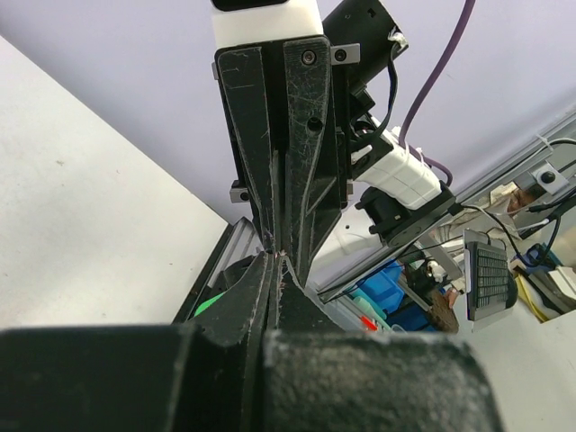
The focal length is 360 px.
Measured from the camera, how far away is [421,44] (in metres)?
0.640

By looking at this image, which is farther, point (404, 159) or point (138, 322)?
point (138, 322)

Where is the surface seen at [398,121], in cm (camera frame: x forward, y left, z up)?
(71.2, -22.6, 20.0)

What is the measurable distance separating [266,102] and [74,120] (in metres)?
0.686

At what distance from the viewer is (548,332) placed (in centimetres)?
212.3

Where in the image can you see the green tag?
[209, 304]

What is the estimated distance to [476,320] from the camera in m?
0.655

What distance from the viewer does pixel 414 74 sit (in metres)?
0.665

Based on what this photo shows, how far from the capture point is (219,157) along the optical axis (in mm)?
822

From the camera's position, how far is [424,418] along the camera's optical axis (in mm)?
29

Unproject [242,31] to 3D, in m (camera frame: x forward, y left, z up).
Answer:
(0.190, 0.024, 0.102)

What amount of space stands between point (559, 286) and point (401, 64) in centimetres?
238.9

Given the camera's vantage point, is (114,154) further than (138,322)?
Yes

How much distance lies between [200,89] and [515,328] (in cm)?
244.8

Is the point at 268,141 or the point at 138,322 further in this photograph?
the point at 138,322

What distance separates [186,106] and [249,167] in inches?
26.32

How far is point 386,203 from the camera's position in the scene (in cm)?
53.2

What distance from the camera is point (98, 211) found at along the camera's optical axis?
2.005ft
